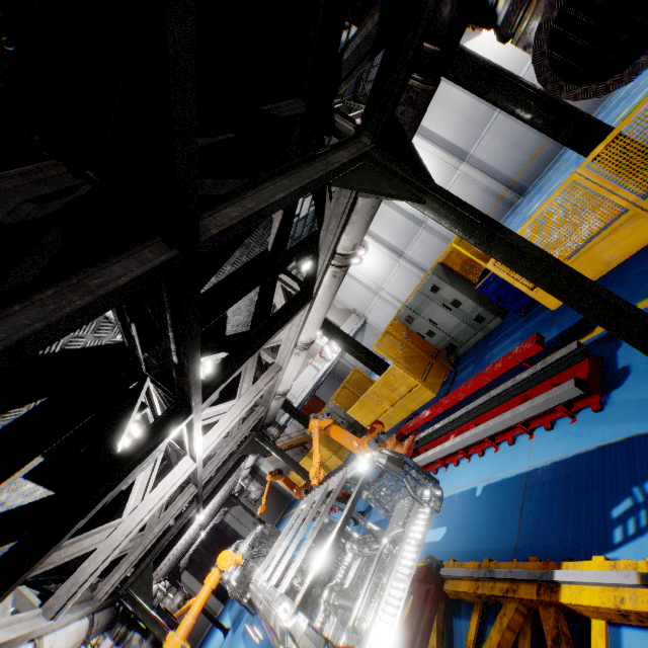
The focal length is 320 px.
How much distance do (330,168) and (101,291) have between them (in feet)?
5.44

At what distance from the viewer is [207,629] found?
758 inches

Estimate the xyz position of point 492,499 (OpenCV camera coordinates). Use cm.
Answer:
(218, 227, 420)

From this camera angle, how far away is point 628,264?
492 centimetres

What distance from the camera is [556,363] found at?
4.40 m

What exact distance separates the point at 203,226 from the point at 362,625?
12.5ft

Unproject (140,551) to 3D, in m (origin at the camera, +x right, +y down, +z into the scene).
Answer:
(-3.04, 3.77, 5.37)

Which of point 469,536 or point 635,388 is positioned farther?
point 469,536

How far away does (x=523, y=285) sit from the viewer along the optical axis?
251 inches

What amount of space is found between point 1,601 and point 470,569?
3.87 meters

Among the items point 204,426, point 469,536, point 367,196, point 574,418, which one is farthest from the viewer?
point 204,426

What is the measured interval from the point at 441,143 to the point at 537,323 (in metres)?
17.7

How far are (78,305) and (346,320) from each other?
3019cm

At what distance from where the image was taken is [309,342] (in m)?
5.42

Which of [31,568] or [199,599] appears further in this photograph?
[199,599]

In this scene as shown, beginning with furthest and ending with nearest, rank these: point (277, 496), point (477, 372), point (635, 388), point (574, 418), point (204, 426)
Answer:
point (277, 496)
point (477, 372)
point (204, 426)
point (574, 418)
point (635, 388)

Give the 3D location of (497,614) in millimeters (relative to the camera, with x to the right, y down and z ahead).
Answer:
(1645, 2749, 3070)

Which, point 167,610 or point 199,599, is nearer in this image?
point 199,599

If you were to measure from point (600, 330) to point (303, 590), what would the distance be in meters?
4.86

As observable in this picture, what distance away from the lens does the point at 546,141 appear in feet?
56.6

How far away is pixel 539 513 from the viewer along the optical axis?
11.1 ft

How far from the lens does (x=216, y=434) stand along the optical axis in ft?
15.9

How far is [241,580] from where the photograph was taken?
11352 millimetres
